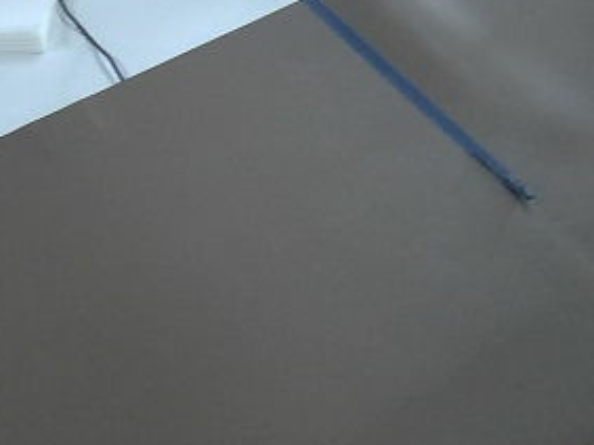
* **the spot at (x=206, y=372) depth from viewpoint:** 538 mm
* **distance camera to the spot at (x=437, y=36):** 712 mm
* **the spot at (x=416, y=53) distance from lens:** 701 mm
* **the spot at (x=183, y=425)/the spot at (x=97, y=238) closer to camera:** the spot at (x=183, y=425)
